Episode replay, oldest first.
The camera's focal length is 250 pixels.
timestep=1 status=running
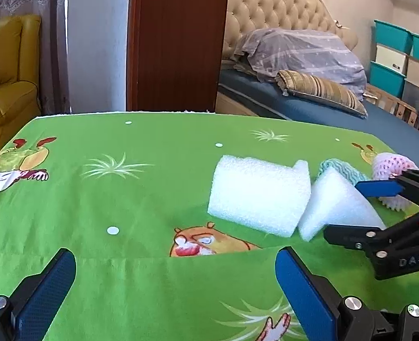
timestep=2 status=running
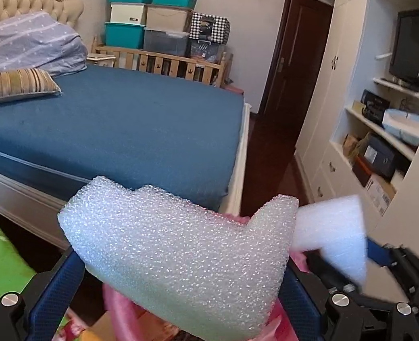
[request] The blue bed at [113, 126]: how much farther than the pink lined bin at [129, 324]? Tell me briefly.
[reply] The gap is 69.8 centimetres.
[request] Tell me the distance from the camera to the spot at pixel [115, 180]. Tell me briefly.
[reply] 63.5 centimetres.
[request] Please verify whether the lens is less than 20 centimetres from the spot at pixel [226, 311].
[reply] yes
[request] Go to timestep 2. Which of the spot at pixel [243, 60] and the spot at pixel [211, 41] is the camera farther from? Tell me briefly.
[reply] The spot at pixel [243, 60] is further.
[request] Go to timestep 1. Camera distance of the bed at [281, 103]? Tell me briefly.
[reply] About 132.1 centimetres.
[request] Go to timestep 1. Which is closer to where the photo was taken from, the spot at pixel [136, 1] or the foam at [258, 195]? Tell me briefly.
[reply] The foam at [258, 195], by the look of it.
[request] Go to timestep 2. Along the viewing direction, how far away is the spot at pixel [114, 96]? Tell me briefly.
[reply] Approximately 120.9 centimetres.
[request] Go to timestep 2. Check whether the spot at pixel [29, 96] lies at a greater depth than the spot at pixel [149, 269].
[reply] yes
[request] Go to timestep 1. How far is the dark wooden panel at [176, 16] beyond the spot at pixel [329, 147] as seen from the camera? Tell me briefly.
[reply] I'd say 15.9 centimetres.
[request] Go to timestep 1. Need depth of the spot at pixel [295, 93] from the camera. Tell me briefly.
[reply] Estimated at 129.8 centimetres.
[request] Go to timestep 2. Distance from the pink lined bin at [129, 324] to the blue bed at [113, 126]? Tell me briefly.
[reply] Roughly 80.9 centimetres in a straight line.
